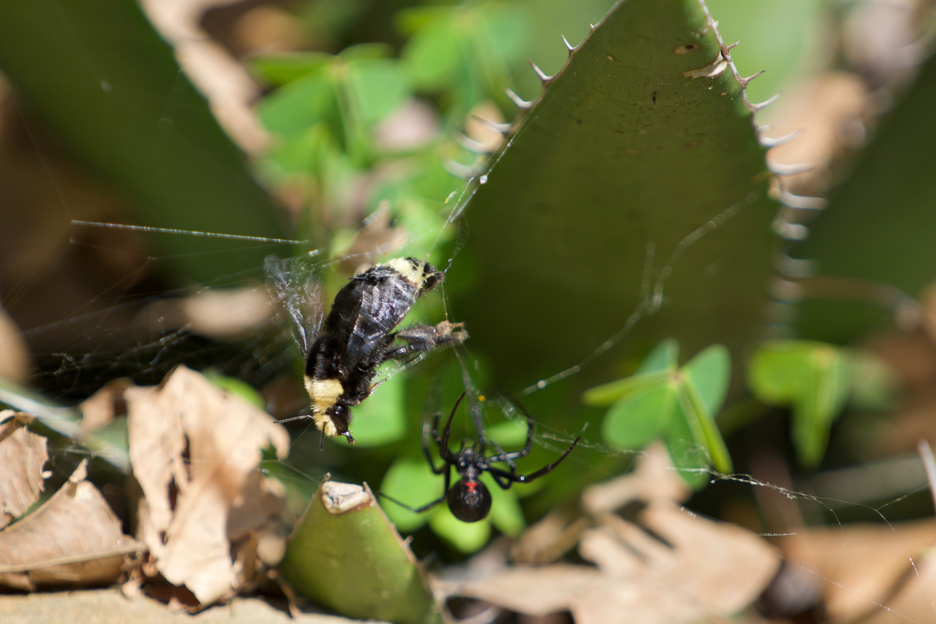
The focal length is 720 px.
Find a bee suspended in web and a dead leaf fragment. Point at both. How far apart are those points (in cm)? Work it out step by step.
Bee suspended in web: at (356, 331), depth ≈ 7.7 cm
Dead leaf fragment: at (200, 479), depth ≈ 8.5 cm
Difference in the image plane ≈ 2.6 cm
Depth difference = 8.5 − 7.7 = 0.8 cm
Straight-line distance = √(difference in the image plane² + depth difference²) = √(2.6² + 0.8²) = 2.7 cm
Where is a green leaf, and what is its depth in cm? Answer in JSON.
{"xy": [803, 388], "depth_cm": 11.1}
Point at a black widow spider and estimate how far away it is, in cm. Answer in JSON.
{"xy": [473, 467], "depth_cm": 9.7}
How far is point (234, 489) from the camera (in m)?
0.086
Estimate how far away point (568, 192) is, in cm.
8.7
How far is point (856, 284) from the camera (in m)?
0.123
